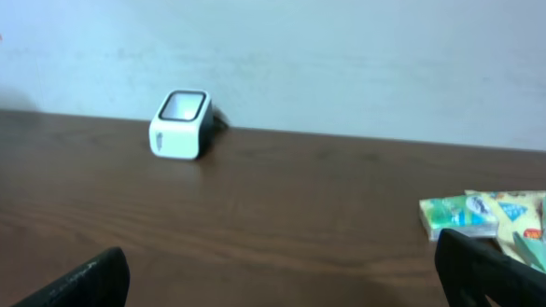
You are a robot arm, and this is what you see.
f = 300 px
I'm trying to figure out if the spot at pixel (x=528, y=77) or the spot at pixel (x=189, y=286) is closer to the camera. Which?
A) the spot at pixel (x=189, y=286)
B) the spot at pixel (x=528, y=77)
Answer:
A)
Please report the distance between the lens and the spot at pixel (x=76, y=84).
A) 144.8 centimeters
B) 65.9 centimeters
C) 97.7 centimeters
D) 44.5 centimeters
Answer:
B)
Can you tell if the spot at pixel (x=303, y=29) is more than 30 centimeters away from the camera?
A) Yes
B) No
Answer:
A)
